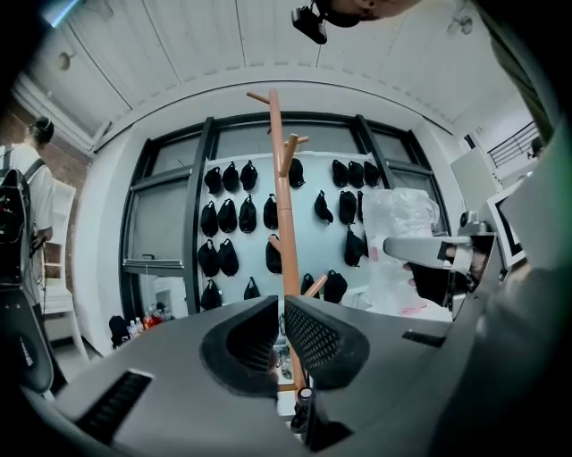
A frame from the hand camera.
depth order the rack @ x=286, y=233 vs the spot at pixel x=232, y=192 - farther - the spot at pixel x=232, y=192
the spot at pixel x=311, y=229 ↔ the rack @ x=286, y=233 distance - 75cm
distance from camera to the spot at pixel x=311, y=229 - 99cm
